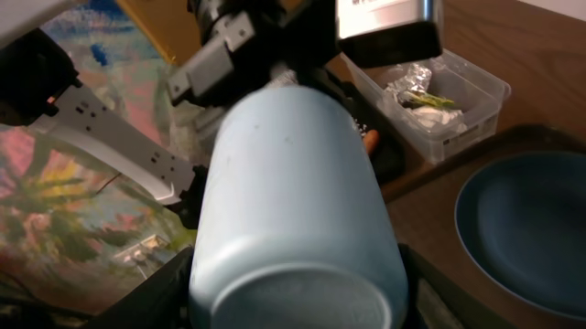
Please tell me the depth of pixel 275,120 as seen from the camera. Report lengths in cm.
Around 9.4 cm.

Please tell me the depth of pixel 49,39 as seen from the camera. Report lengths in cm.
Around 32.9 cm.

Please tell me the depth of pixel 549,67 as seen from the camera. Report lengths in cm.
Around 51.3 cm.

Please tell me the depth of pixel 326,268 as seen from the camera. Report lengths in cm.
Around 6.2 cm.

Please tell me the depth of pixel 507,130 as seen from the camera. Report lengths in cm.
Around 46.2 cm.

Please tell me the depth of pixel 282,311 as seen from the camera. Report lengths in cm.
Around 6.7 cm.

